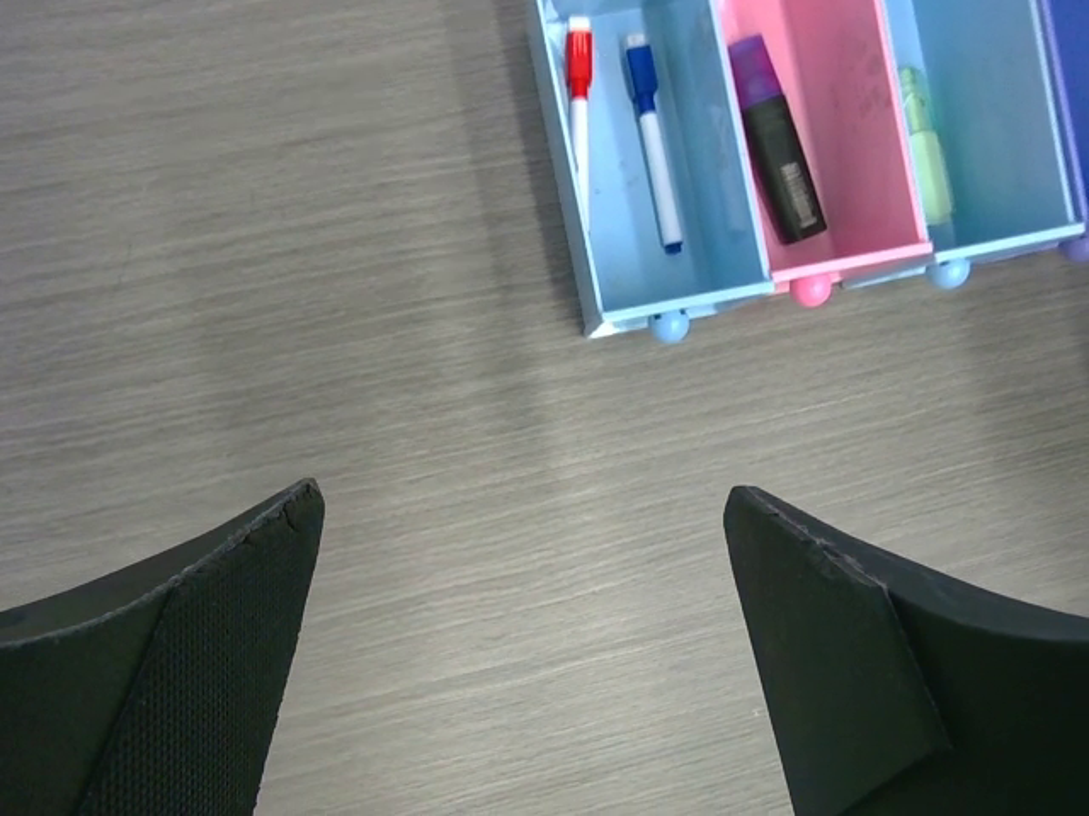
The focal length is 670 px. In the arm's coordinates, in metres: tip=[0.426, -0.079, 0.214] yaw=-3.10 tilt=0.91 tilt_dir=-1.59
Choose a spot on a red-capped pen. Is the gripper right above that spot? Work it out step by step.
Red-capped pen: at (581, 41)
Spot straight below the gripper: (502, 459)
Gap right in the image ≈ 0.038 m
Gap up in the image ≈ 0.210 m
Image right, in the arm's axes = (cos(yaw), sin(yaw)) = (cos(-3.10), sin(-3.10)) = (-0.999, -0.042)
Image up, in the arm's axes = (-sin(yaw), cos(yaw)) = (0.042, -0.999)
Move = gap right × image right + gap up × image up = 0.038 × (-0.999, -0.042) + 0.210 × (0.042, -0.999) = (-0.029, -0.211) m
Goal = tip + move = (0.426, -0.079) + (-0.029, -0.211) = (0.397, -0.290) m
Distance to move = √((-0.029)² + (-0.211)²) = 0.213 m
Lined up (within 0.02 m)? 0.213 ≥ 0.02, so no
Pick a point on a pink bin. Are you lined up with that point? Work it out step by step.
Pink bin: at (829, 46)
Spot straight below the gripper: (502, 459)
Gap right in the image ≈ 0.158 m
Gap up in the image ≈ 0.204 m
Image right, in the arm's axes = (cos(yaw), sin(yaw)) = (cos(-3.10), sin(-3.10)) = (-0.999, -0.042)
Image up, in the arm's axes = (-sin(yaw), cos(yaw)) = (0.042, -0.999)
Move = gap right × image right + gap up × image up = 0.158 × (-0.999, -0.042) + 0.204 × (0.042, -0.999) = (-0.149, -0.210) m
Goal = tip + move = (0.426, -0.079) + (-0.149, -0.210) = (0.277, -0.289) m
Distance to move = √((-0.149)² + (-0.210)²) = 0.257 m
Lined up (within 0.02 m)? 0.257 ≥ 0.02, so no
